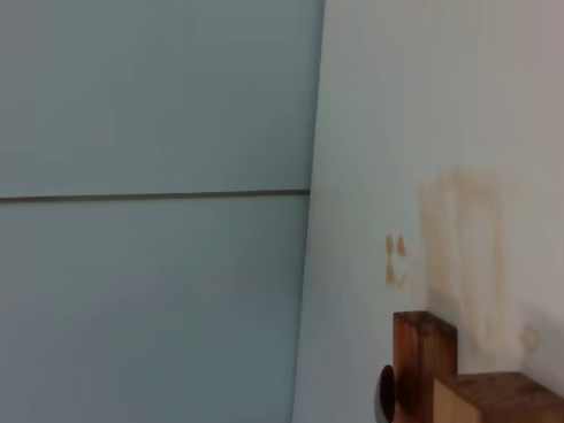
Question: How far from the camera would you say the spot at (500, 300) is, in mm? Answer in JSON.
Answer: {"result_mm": 244}

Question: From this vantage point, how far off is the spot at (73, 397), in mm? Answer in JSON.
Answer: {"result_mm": 511}

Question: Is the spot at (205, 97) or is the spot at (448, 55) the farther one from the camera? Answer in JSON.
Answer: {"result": "spot at (205, 97)"}

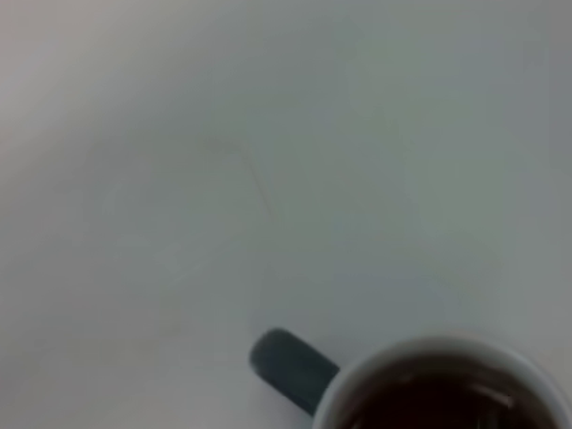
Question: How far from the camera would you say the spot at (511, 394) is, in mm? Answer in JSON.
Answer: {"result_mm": 255}

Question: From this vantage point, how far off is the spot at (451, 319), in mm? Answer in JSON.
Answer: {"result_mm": 335}

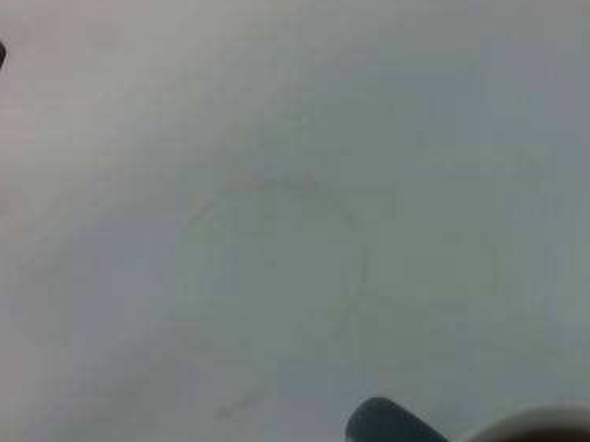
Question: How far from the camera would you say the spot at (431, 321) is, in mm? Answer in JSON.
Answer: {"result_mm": 356}

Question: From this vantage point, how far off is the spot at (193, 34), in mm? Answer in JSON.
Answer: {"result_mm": 448}

